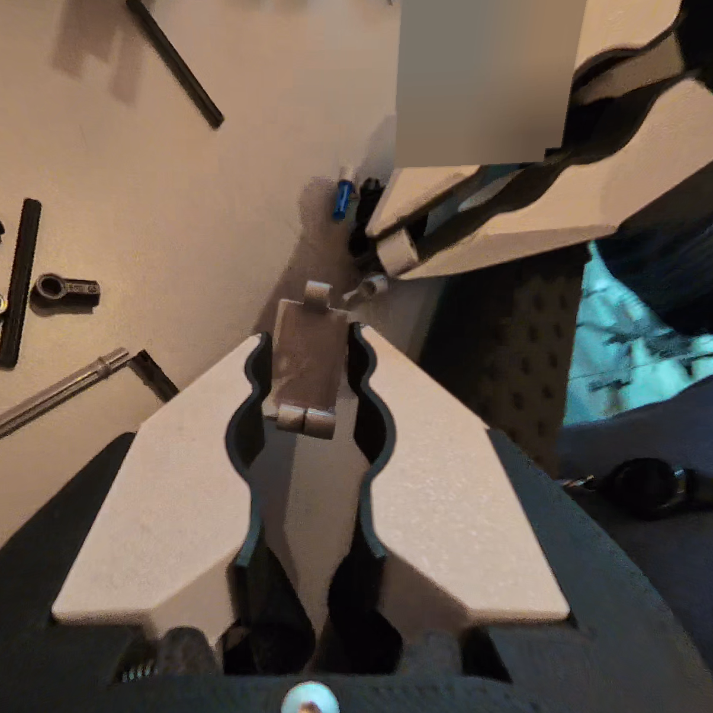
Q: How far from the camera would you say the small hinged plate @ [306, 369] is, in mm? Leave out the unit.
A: 143
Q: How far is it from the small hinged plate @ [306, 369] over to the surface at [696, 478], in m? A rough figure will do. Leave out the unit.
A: 0.20
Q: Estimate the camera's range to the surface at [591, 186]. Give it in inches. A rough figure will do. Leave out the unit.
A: 5
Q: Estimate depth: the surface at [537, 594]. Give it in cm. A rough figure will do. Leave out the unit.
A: 7
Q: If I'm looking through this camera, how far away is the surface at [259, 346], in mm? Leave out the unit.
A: 119
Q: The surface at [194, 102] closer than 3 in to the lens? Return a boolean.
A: False
